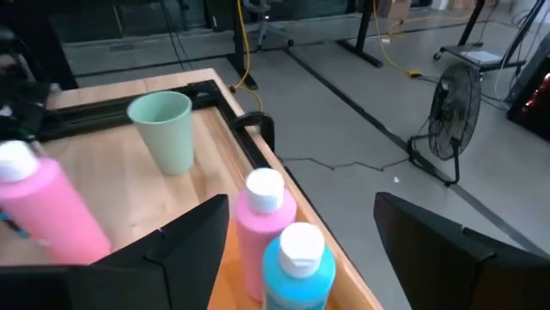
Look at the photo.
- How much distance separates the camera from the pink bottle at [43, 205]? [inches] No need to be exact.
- Around 9 inches.
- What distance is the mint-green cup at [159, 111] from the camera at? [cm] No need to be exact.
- About 41 centimeters from the camera.
